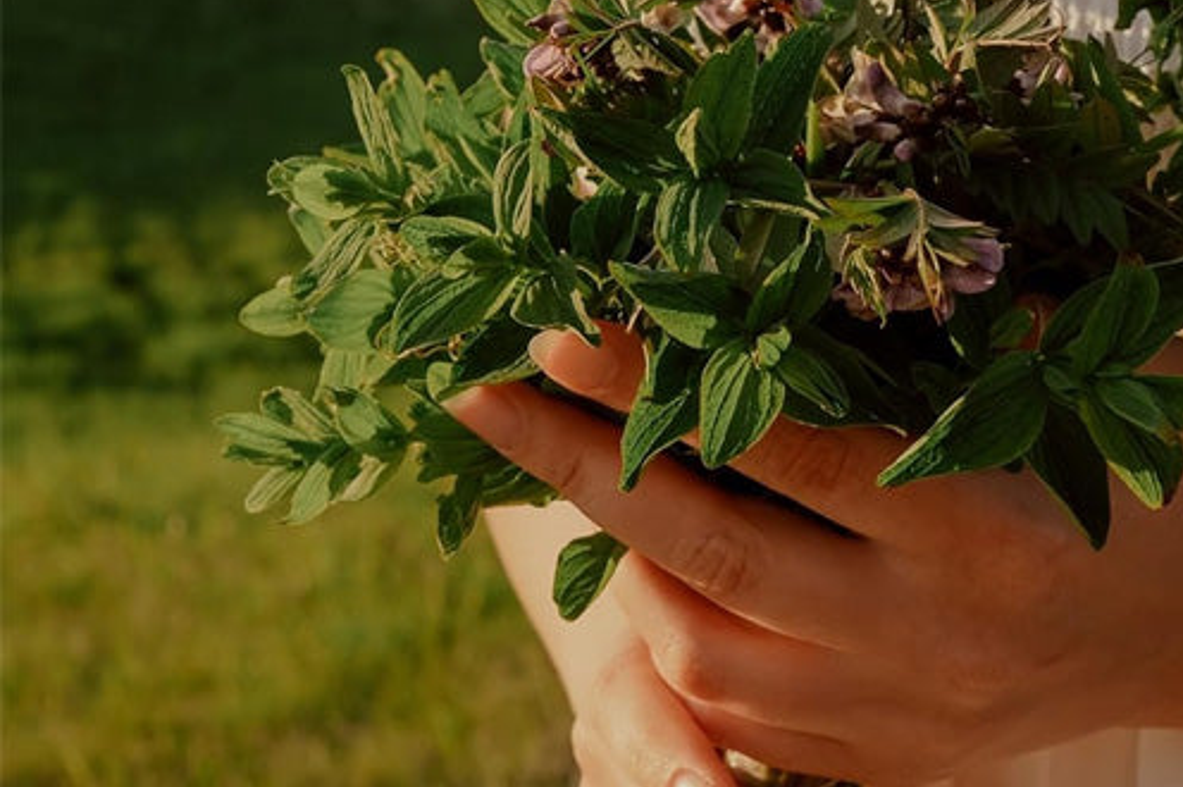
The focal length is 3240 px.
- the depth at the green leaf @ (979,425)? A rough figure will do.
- About 58 cm.
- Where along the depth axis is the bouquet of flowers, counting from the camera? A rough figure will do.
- About 57 cm.
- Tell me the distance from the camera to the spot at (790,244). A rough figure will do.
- About 58 cm.
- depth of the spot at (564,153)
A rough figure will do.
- About 60 cm.
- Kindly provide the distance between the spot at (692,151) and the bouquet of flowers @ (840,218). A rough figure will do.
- About 3 cm.
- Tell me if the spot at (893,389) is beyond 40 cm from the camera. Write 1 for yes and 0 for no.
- 1
